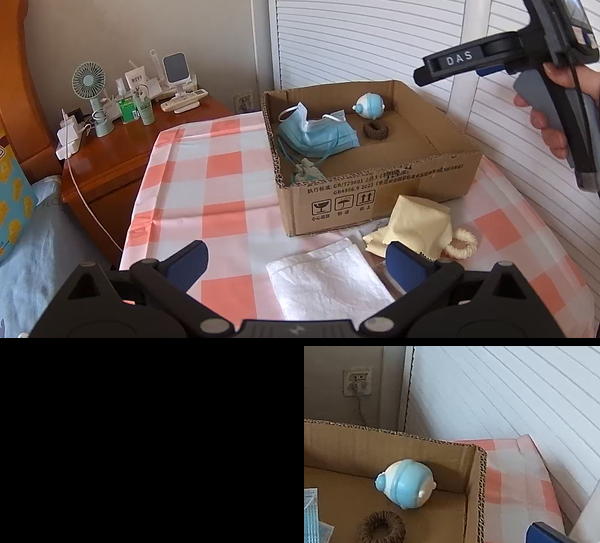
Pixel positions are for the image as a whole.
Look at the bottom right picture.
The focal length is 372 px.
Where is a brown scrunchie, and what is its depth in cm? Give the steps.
Location: (383, 532)
Edge pixels: (358, 533), (405, 533)
Apparent size = 405 - 358 = 47 px
Actual size ≈ 4.1 cm
Distance from the camera = focal length * actual size / apparent size = 372 * 4.1 / 47 = 32.5 cm
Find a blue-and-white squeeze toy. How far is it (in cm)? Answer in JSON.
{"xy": [405, 483], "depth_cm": 34.0}
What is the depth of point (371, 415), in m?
1.161
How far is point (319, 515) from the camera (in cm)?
34.7
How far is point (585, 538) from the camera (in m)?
0.343
